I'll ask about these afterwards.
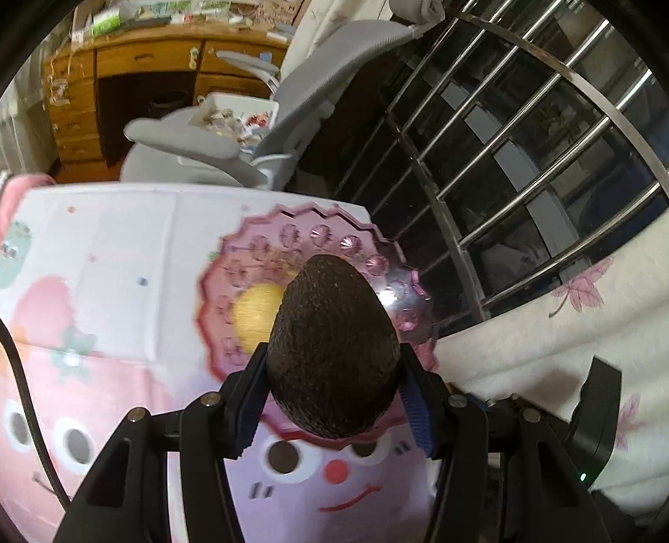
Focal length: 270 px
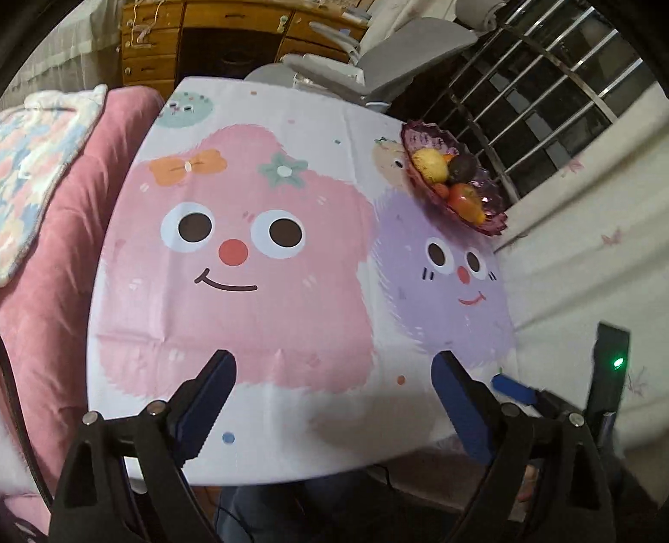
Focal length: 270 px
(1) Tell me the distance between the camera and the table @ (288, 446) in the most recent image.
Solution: Around 9in.
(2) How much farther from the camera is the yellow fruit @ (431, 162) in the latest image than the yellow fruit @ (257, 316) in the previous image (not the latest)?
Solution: 7in.
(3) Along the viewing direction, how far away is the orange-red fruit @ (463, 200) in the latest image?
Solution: Around 15in.
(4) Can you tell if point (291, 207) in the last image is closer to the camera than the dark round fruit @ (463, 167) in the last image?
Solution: Yes.
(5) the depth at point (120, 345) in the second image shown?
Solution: Around 8in.
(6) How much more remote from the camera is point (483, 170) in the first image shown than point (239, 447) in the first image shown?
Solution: Around 13in.
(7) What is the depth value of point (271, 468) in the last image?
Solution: Around 8in.
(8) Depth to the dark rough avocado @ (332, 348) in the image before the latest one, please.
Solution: Around 3in.
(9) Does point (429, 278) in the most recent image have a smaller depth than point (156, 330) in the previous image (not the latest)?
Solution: No.
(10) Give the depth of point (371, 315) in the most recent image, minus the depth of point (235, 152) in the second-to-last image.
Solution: -3in.
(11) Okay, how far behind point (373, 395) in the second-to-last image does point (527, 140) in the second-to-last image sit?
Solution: Around 9in.
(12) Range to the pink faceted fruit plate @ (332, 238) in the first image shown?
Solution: Around 14in.
